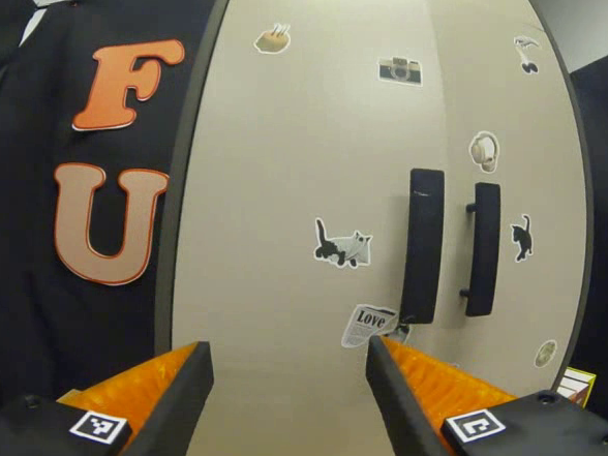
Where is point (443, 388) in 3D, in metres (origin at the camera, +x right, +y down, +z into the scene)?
(0.051, 0.068, 0.100)

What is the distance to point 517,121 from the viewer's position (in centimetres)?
32.0

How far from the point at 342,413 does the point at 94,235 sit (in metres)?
0.666

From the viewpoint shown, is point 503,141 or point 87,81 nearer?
point 503,141

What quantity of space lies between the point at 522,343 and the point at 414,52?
41.4 cm

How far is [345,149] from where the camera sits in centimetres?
30.2

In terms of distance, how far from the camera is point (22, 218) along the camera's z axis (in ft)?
1.987

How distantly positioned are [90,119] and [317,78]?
2.167 feet

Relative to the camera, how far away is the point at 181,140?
0.292m

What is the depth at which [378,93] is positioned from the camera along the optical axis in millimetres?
309

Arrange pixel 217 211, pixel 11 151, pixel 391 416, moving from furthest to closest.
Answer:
1. pixel 11 151
2. pixel 217 211
3. pixel 391 416

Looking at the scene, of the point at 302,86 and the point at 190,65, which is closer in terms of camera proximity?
the point at 302,86

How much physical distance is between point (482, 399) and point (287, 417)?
261 millimetres

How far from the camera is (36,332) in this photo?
0.629 m

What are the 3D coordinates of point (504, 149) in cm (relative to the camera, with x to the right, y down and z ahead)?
(22.8, -9.3, 31.4)

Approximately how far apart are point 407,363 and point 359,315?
17.2cm

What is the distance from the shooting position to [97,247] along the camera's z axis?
2.162 ft

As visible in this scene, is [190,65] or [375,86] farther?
[190,65]

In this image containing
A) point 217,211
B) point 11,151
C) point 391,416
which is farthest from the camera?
point 11,151

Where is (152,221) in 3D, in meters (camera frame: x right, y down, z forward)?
(-0.338, -0.009, 0.685)

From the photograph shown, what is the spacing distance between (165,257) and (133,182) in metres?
0.492

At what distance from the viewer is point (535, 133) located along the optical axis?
0.323 meters

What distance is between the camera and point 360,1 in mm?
321
